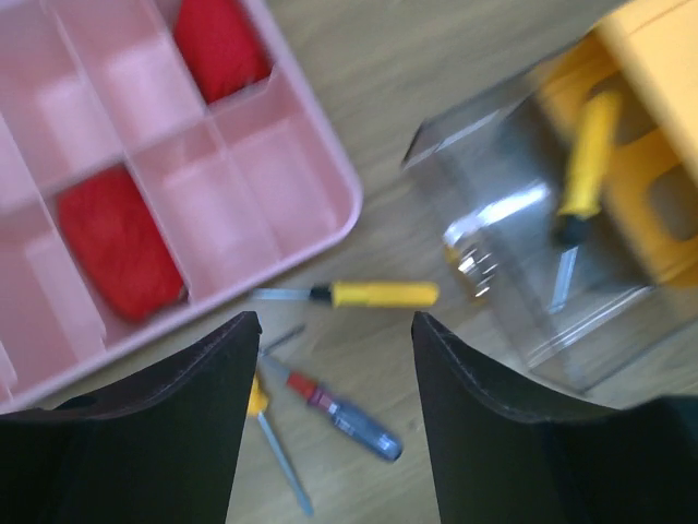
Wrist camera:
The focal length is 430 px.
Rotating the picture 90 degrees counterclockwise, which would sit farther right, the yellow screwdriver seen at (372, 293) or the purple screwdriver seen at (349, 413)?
the purple screwdriver
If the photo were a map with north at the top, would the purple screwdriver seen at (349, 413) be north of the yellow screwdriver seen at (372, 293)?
no
